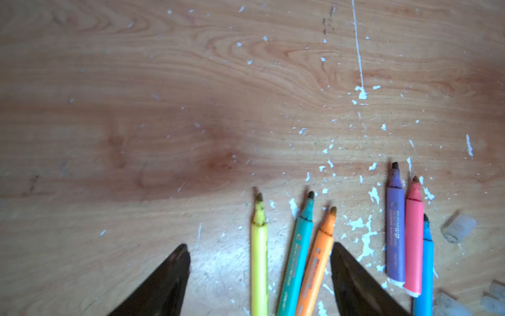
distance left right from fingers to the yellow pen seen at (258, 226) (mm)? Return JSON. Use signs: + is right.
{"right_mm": 3}

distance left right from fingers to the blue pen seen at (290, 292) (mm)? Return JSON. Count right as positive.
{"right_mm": 32}

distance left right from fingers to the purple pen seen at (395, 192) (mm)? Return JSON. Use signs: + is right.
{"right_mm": 152}

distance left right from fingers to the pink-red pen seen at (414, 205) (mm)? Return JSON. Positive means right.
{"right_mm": 179}

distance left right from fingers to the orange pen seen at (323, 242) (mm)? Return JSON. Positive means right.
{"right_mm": 66}

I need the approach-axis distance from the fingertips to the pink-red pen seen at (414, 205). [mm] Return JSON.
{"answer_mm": 89}

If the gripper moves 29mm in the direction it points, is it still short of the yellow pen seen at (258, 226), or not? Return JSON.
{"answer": true}

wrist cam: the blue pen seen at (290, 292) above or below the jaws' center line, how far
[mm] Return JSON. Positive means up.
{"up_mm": -94}

